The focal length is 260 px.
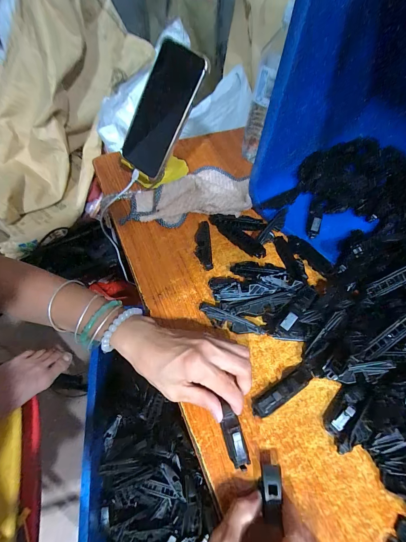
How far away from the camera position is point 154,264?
36.1 cm

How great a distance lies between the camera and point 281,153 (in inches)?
14.79

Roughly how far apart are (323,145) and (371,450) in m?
0.454

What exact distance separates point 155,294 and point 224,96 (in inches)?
24.08

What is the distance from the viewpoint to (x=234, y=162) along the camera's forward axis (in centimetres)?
48.0

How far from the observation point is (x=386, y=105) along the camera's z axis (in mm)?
460

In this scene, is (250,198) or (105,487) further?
(105,487)

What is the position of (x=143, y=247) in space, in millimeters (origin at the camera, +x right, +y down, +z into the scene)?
(-86, -34, 375)

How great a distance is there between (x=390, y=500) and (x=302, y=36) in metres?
0.450

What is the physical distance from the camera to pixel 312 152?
451mm

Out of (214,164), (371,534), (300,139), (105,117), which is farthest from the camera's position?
(105,117)

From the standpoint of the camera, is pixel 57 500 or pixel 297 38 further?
pixel 57 500

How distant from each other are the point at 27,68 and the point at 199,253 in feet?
2.236

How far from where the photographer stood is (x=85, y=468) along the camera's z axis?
50.3cm

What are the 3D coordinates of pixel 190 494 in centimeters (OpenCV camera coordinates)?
(-2.4, 43.4, 50.1)

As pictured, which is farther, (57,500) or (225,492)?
(57,500)

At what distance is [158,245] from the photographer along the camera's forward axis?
1.242 feet

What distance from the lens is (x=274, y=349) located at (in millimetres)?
309

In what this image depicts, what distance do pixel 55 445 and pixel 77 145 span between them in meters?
0.910

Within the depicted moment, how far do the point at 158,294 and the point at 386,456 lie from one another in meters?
0.288

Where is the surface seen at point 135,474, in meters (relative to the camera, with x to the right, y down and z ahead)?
(-0.132, 0.397, 0.505)

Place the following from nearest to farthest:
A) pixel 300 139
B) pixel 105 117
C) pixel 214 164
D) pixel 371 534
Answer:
pixel 371 534 → pixel 300 139 → pixel 214 164 → pixel 105 117

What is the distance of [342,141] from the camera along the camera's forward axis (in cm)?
49.4
